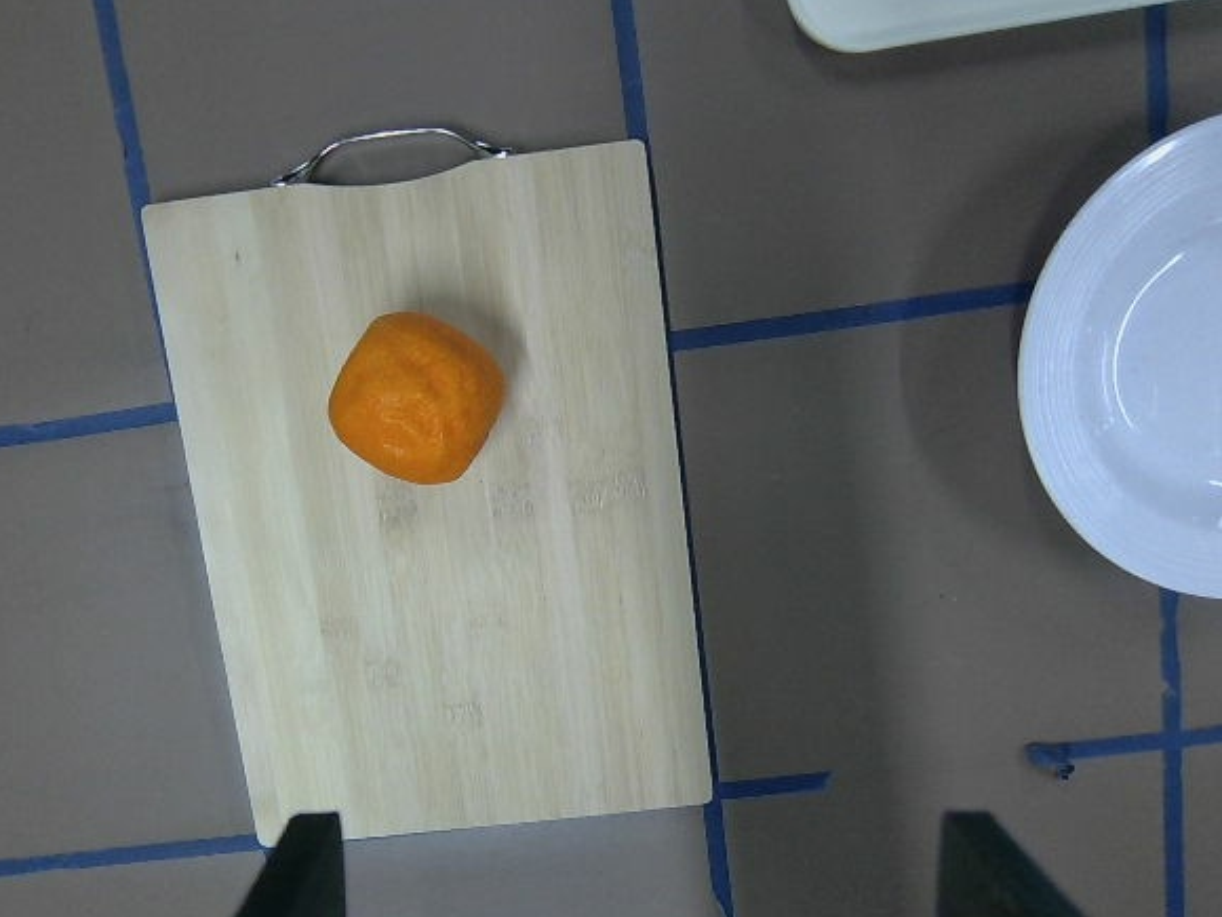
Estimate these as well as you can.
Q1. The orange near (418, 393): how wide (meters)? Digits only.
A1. 0.067

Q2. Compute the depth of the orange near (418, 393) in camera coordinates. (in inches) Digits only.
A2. 15.9

